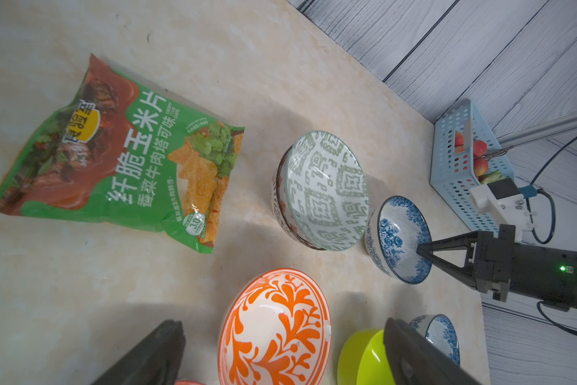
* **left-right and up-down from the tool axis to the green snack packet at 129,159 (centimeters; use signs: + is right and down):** -11.0, -4.1
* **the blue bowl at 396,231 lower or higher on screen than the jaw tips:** higher
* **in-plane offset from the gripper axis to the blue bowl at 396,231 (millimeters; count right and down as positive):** +183, +97
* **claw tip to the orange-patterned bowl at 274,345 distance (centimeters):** 15.8
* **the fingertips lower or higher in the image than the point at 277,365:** higher
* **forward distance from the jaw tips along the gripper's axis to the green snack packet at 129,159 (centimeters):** 9.5
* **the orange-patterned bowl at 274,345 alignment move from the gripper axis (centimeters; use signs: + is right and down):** -0.1, +13.9
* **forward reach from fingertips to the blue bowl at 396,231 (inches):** 8.2
